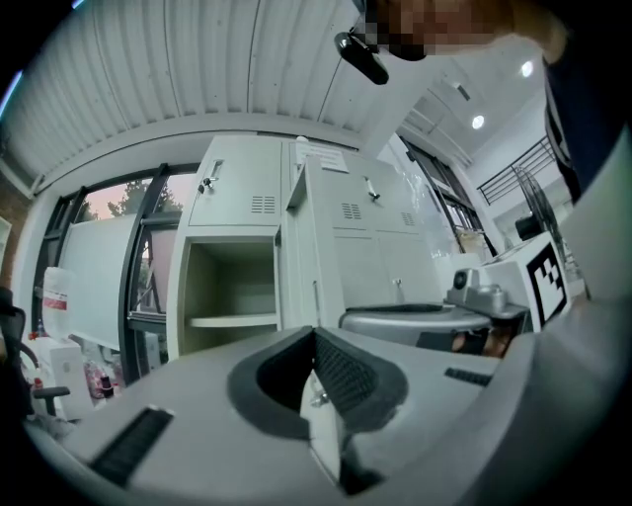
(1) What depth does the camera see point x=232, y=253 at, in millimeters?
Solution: Estimated at 504 mm.
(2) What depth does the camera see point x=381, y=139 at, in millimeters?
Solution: Estimated at 1270 mm.
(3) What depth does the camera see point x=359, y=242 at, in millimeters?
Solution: Estimated at 453 mm.
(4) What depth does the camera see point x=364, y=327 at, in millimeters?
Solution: Estimated at 93 mm.
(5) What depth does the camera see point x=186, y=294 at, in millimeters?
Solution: Estimated at 298 mm.
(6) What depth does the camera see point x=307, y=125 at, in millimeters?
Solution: Estimated at 1208 mm.
